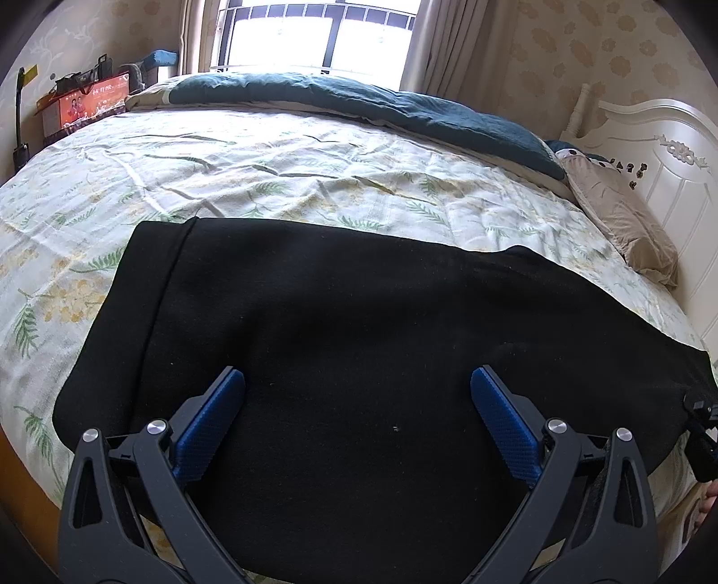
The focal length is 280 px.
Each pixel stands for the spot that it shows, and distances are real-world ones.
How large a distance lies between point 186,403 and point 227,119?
2.137ft

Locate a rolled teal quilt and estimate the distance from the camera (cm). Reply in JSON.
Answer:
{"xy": [359, 103], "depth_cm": 61.4}

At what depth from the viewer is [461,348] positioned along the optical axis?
136 mm

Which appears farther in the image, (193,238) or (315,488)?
(193,238)

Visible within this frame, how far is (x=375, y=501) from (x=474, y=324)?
0.108 meters

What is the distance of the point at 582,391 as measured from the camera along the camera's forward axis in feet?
0.426

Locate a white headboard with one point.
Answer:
(664, 148)

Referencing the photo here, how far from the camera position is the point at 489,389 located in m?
0.098

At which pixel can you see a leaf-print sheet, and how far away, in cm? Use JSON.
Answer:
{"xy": [269, 170], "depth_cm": 29.0}

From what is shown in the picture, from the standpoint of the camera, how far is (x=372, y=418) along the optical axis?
108 mm

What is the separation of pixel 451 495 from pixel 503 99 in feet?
5.891

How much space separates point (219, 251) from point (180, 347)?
58 mm

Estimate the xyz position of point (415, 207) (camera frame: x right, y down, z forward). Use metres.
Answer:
(0.065, -0.094, 0.298)

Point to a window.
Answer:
[322, 36]

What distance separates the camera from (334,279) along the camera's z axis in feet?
0.472

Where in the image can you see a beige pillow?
[628, 219]

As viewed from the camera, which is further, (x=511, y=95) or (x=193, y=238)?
(x=511, y=95)

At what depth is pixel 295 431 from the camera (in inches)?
3.83

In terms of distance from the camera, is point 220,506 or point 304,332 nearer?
point 220,506

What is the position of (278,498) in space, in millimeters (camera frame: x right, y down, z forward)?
(-29, 75, 76)

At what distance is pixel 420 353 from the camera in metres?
0.131

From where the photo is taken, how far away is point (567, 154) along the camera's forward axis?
0.655 meters
